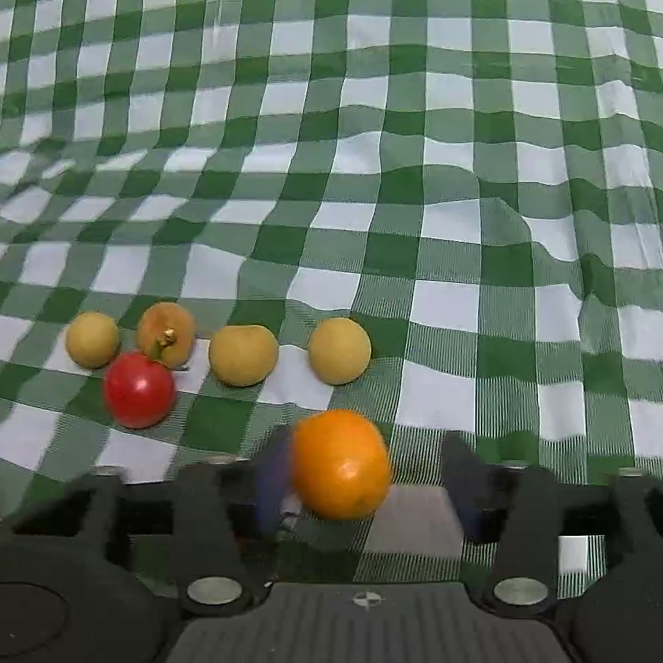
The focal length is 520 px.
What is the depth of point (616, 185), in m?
0.283
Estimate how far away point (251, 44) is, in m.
0.361
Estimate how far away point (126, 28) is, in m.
0.363
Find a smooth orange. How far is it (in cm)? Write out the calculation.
Position in the image: (338, 462)
Opposite edges: (341, 409), (341, 519)
Size in the image = 519 - 409 = 110 px
Physical size ~ 2.9 cm
Depth = focal length * physical size / size in the image = 520 * 2.9 / 110 = 13.7 cm
